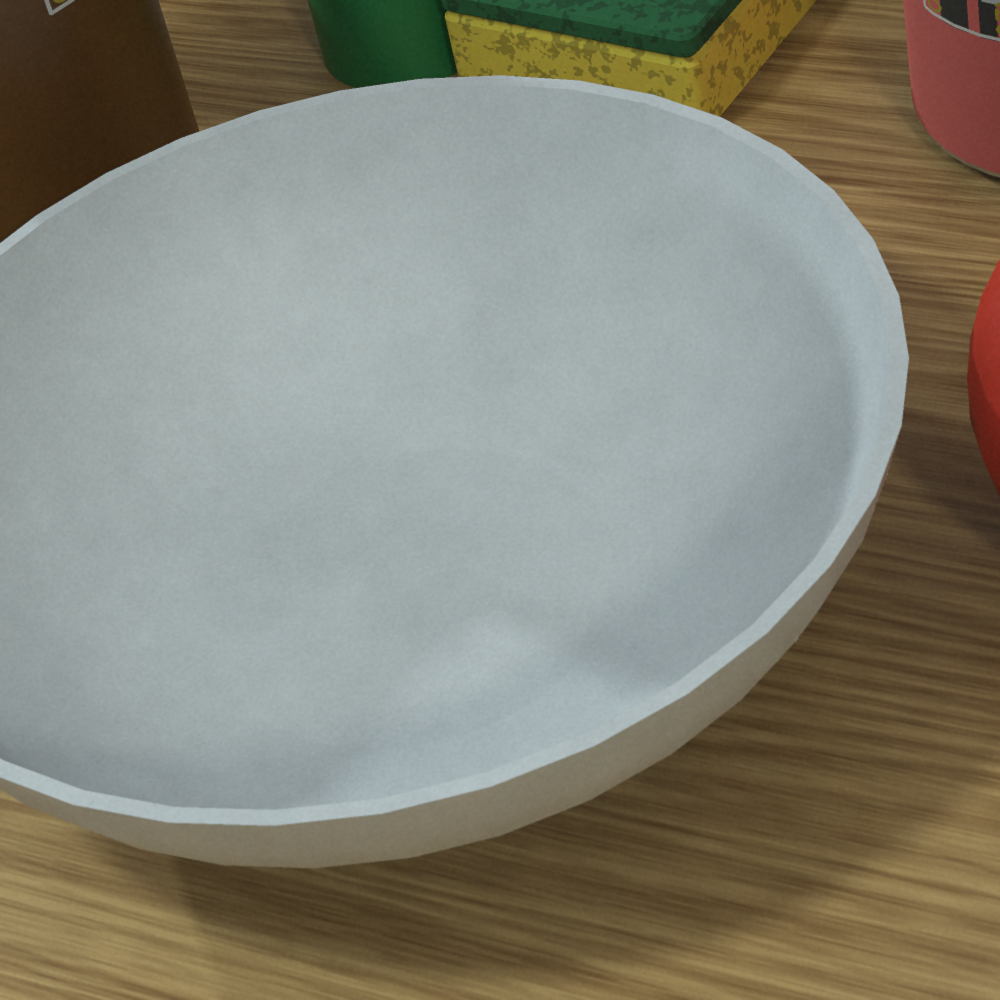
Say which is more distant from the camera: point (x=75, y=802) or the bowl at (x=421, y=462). The bowl at (x=421, y=462).
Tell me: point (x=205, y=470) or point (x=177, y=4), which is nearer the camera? Point (x=205, y=470).
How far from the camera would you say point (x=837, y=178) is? 570 mm.
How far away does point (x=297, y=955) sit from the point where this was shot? 445 mm.
